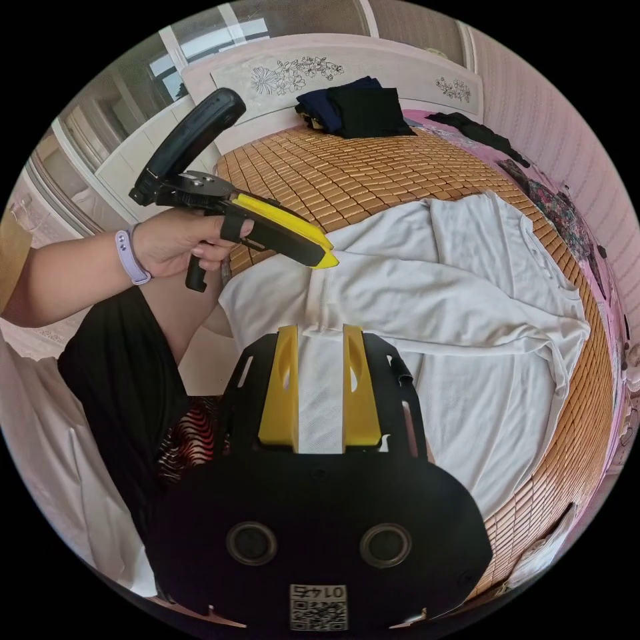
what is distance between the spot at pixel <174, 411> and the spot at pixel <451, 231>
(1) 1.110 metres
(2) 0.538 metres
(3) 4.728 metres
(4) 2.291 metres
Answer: 2
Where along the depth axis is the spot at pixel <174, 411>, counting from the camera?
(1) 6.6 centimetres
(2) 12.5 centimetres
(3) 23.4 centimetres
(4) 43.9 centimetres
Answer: 3
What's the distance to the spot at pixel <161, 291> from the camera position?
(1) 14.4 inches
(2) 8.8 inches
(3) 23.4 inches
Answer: 2
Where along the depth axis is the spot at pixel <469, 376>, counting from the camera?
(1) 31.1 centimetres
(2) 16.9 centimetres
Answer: 2
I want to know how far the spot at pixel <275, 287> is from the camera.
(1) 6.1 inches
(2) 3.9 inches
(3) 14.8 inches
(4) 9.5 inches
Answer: 4
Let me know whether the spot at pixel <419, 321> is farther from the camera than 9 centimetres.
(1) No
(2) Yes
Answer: 2
